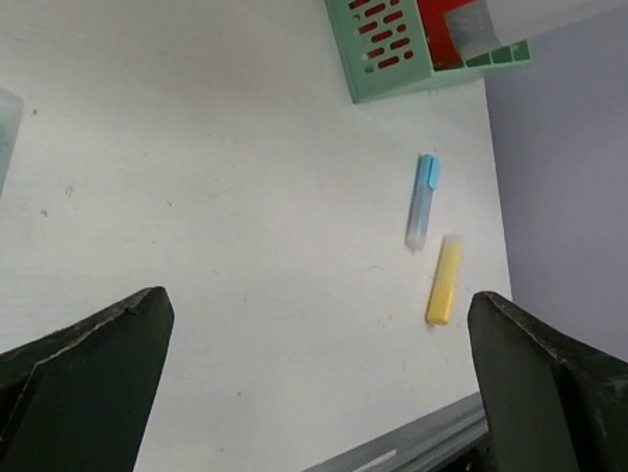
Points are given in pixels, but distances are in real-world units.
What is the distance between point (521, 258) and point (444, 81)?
388 mm

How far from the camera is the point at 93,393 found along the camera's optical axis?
4.20 inches

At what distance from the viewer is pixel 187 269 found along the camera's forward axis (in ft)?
1.21

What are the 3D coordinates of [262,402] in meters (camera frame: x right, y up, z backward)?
(-0.037, -0.121, -0.403)

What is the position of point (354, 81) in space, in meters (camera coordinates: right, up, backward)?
(0.040, 0.151, -0.538)

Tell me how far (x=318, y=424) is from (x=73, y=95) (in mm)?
300

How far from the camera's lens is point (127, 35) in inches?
14.04

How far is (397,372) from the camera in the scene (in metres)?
0.54

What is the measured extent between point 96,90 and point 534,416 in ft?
1.03

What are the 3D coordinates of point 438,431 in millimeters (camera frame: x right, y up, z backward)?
(137, -214, -597)

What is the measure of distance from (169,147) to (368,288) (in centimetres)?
23.7

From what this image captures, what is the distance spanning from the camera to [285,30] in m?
0.48

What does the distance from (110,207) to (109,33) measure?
0.11 meters

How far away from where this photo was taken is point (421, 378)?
57.4 centimetres

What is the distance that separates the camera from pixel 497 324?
12.1 centimetres

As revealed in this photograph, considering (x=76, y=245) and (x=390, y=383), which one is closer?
(x=76, y=245)

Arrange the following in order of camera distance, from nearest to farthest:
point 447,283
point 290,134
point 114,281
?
point 114,281
point 290,134
point 447,283

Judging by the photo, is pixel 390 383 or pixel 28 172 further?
pixel 390 383

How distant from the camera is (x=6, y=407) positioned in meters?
0.08

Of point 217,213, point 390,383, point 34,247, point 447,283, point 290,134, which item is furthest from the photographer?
point 447,283

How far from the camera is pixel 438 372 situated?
0.60 metres

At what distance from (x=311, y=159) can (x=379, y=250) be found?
122 mm

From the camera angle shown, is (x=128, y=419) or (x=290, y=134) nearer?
(x=128, y=419)
